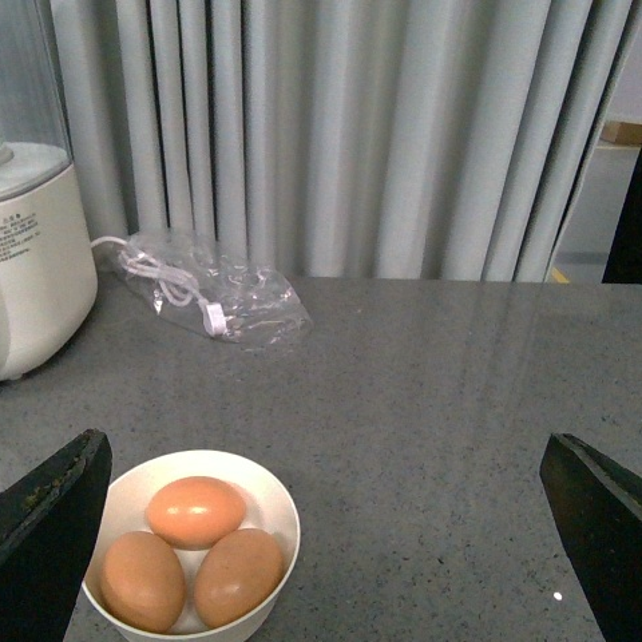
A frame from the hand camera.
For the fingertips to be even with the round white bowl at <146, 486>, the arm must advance 0.154 m.
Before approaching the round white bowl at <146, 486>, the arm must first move 0.086 m to the left and 0.174 m down.
